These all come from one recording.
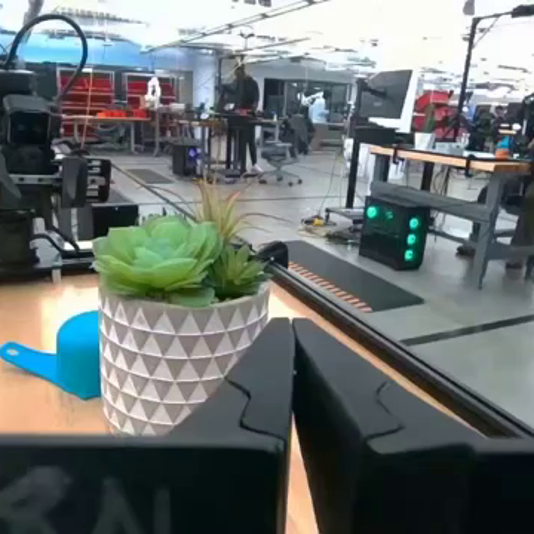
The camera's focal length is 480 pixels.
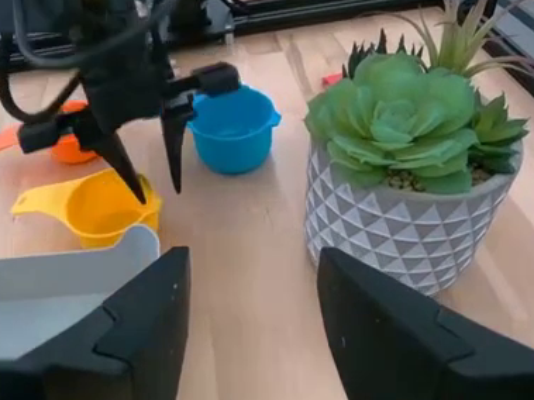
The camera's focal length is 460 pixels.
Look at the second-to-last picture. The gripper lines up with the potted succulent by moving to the left.
